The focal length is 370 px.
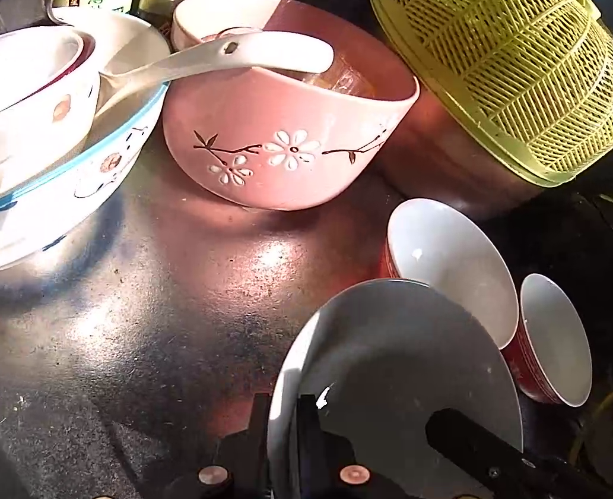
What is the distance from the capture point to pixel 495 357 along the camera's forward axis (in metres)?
0.132

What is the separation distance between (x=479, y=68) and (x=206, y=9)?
0.169 m

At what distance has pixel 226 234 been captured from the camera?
8.78 inches

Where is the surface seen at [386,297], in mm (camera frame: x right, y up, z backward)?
(30, -17, -132)

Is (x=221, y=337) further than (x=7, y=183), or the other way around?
(x=221, y=337)

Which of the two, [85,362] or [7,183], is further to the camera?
[85,362]

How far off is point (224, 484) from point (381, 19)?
275 mm

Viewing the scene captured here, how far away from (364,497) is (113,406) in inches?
5.17

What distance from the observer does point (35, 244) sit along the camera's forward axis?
125mm

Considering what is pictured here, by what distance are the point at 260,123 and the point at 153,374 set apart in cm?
13.1

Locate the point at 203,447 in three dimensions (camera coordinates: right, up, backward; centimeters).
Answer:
(-4.8, -9.1, -14.7)

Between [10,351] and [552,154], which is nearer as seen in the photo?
[10,351]

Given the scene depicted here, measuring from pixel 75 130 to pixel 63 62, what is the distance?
0.040 metres

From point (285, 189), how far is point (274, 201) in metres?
0.014

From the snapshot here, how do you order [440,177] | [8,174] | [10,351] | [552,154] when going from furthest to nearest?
1. [440,177]
2. [552,154]
3. [10,351]
4. [8,174]

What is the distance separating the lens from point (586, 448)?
22.8 centimetres

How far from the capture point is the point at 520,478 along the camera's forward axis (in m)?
0.090

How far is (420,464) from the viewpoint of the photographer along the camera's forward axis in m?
0.129

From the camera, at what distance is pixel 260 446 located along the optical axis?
0.269 feet

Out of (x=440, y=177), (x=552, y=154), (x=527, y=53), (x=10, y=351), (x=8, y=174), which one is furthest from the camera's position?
(x=440, y=177)

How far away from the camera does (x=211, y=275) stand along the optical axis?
0.202 metres

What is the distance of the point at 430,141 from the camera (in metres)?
0.250

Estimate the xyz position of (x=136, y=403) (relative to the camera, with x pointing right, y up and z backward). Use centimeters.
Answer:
(-8.1, -7.0, -14.7)
